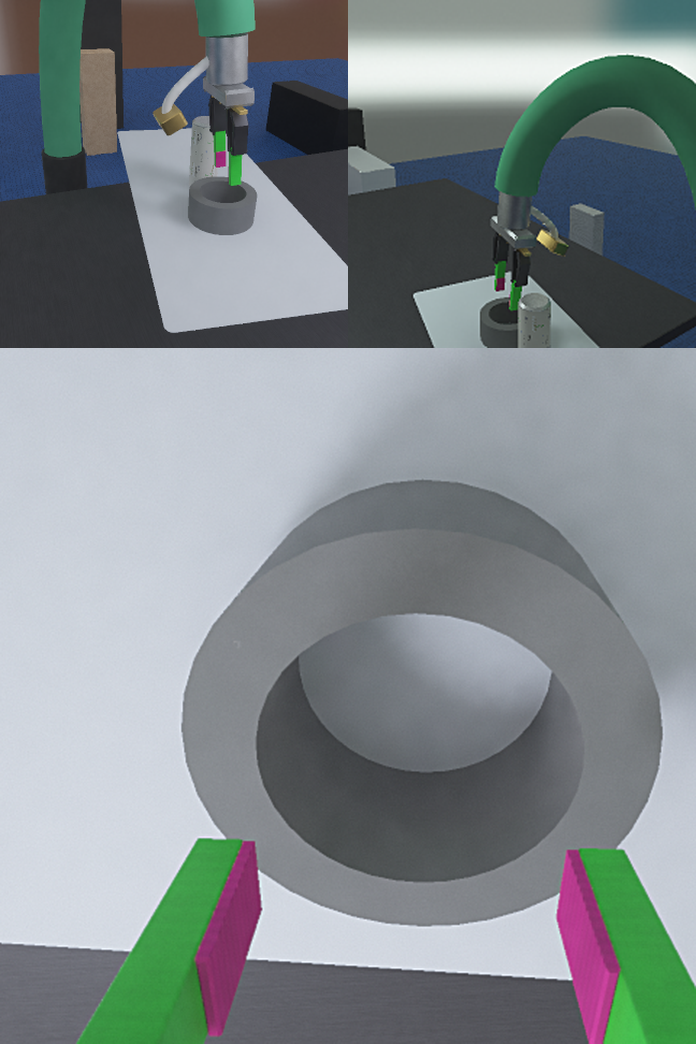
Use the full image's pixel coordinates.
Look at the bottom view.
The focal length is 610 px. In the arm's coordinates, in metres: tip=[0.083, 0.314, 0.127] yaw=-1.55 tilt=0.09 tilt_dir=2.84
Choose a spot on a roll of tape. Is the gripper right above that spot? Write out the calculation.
Roll of tape: pixel (397, 817)
Where the gripper would land: (422, 682)
Error right in the image ≈ -0.006 m
Error up in the image ≈ -0.034 m
Image right, in the arm's axes = (cos(yaw), sin(yaw)) = (cos(-1.55), sin(-1.55)) = (0.021, -1.000)
Image up, in the arm's axes = (-sin(yaw), cos(yaw)) = (1.000, 0.021)
Move = error right · image right + error up · image up = -0.006 · (0.021, -1.000) + (-0.034) · (1.000, 0.021) = (-0.034, 0.005) m
New position = tip + move = (0.083, 0.314) + (-0.034, 0.005) = (0.049, 0.319) m
Distance to move = √((-0.034)² + 0.005²) = 0.034 m
Lined up (within 0.02 m)? 0.034 ≥ 0.02, so no
